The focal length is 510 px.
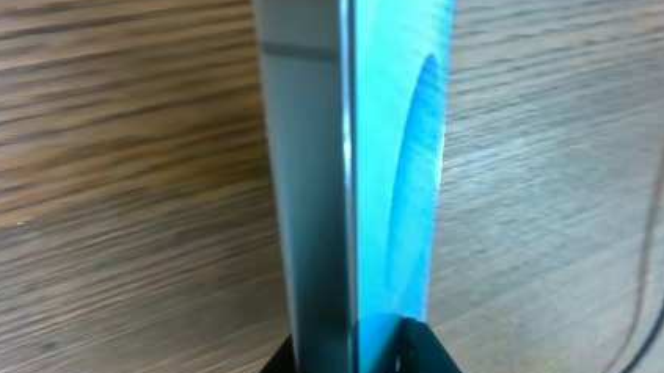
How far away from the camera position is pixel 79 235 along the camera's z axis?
9.9cm

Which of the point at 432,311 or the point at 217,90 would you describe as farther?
the point at 432,311

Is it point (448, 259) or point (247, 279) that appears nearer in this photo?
point (247, 279)

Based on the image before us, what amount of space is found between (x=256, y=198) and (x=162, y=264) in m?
0.02

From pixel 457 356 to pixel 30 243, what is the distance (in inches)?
5.69

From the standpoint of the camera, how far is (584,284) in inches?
7.97

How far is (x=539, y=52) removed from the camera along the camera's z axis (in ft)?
0.41

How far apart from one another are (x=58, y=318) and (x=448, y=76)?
9.7cm

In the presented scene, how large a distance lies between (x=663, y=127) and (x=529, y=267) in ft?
0.22

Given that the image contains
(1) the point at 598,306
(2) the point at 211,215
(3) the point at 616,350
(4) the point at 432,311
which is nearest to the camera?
(2) the point at 211,215

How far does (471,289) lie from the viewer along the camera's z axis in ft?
0.55

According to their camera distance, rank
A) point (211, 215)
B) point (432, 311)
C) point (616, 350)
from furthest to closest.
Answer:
point (616, 350), point (432, 311), point (211, 215)

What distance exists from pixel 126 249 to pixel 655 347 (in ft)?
0.99

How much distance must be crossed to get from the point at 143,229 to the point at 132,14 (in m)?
0.04

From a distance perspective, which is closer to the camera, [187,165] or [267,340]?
[187,165]

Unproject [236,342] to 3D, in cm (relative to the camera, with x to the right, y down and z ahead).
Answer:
(-2.4, 3.9, 13.2)

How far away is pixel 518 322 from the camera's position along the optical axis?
0.19m

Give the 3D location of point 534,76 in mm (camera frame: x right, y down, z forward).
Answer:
(53, -29, 129)

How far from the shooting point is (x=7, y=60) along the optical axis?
7.9 centimetres

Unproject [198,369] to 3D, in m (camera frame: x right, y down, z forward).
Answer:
(-0.033, 0.045, 0.131)

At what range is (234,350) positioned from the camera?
0.435 ft

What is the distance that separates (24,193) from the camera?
91 mm

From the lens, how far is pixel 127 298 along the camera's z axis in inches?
4.37
